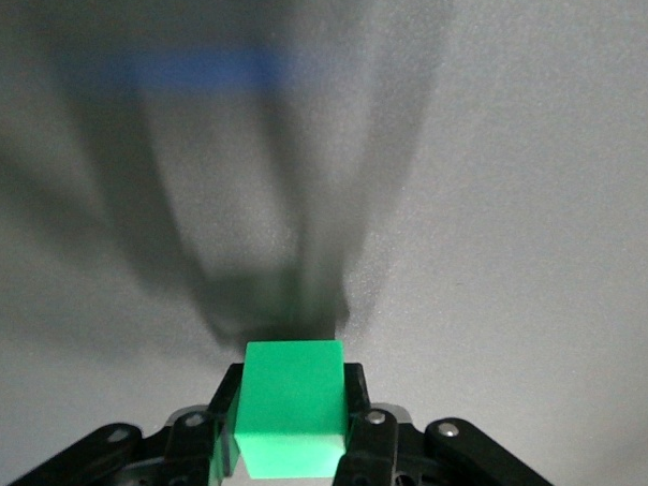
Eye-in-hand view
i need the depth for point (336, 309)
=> 14.7 cm.
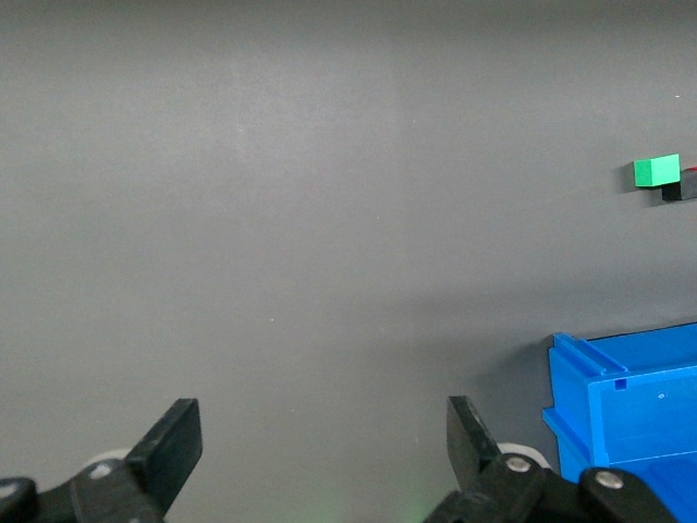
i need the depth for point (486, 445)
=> 11.6 cm.
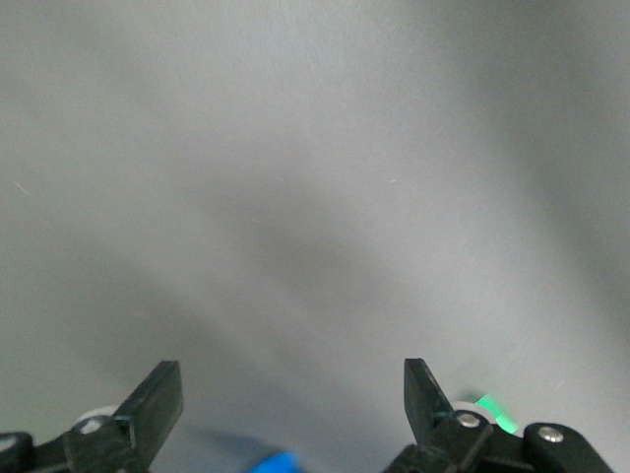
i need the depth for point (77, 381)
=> 42.4 cm.
